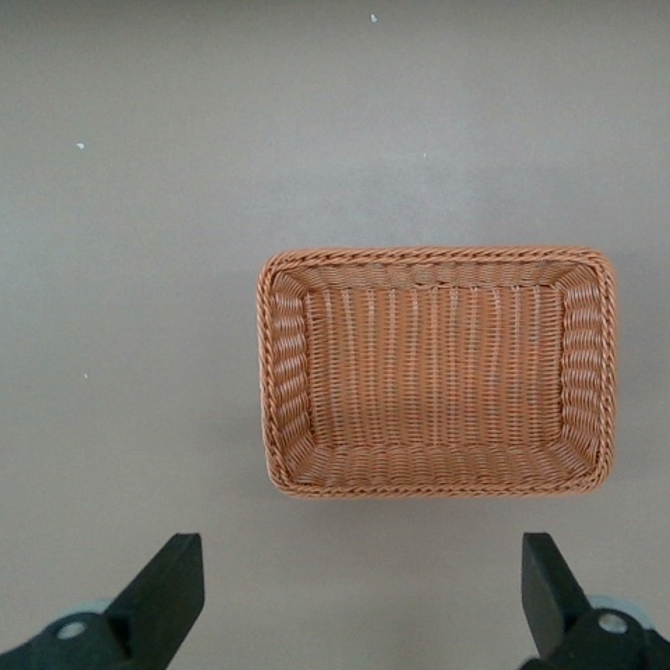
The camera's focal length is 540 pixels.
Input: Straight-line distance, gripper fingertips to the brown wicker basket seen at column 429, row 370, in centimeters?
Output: I estimate 42.1 cm.
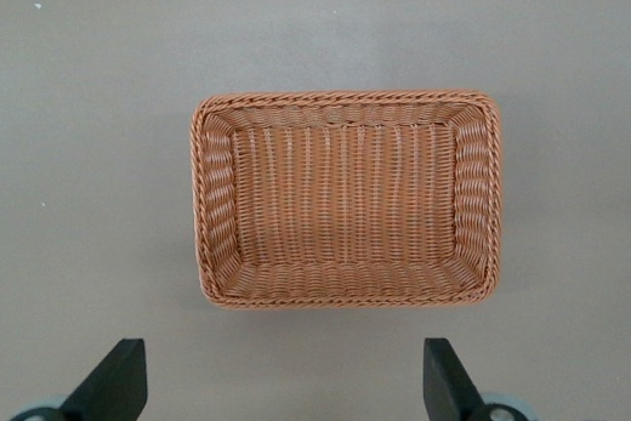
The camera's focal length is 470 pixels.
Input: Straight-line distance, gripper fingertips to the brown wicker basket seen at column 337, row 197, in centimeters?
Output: I estimate 42.4 cm.
